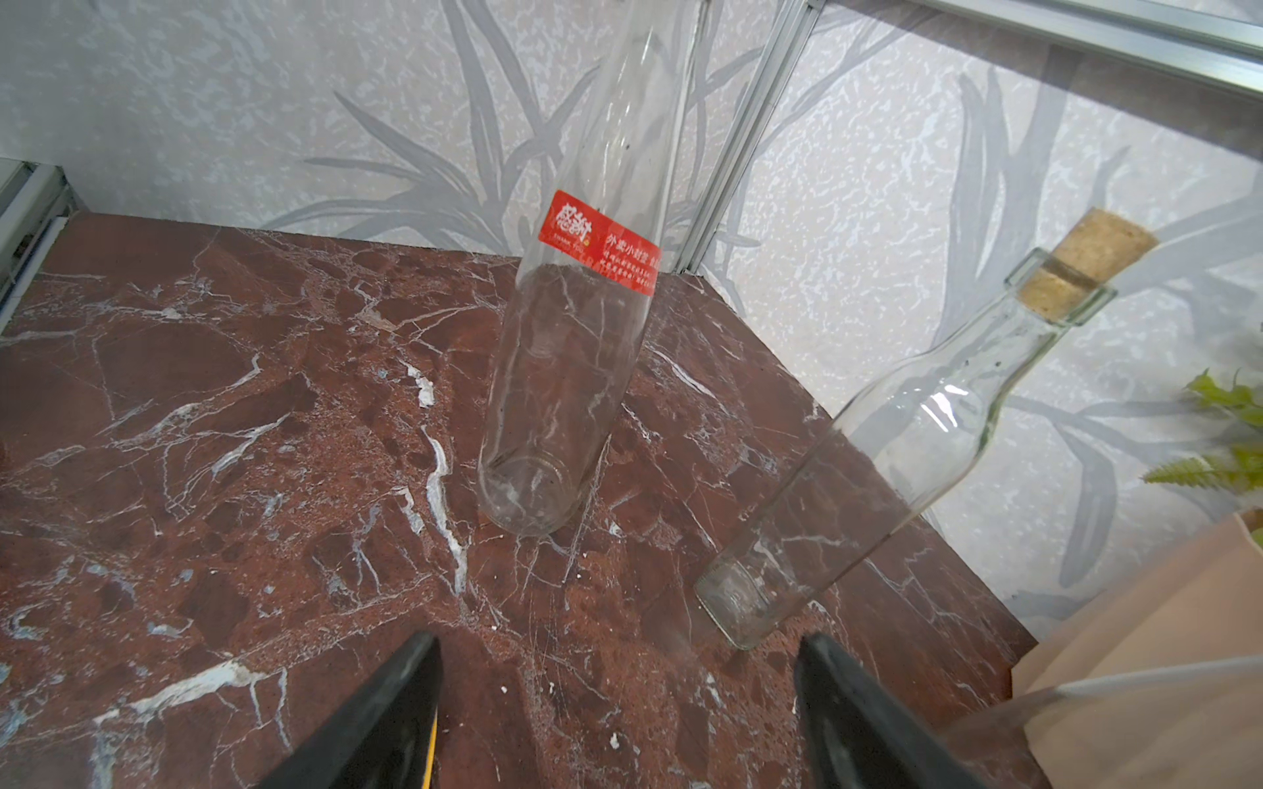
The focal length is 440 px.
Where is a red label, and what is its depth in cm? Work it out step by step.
Location: (576, 231)
Opposite edges: (547, 213), (656, 274)
Size in the image = sqrt((656 - 547)^2 + (274 - 213)^2) = 125 px
True size: about 5.1 cm
Distance from the camera = focal length * true size / size in the image = 440 * 5.1 / 125 = 18.0 cm
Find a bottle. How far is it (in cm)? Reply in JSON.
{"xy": [901, 445], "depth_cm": 20.1}
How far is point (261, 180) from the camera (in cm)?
45.9
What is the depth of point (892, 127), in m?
0.509
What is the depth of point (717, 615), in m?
0.302
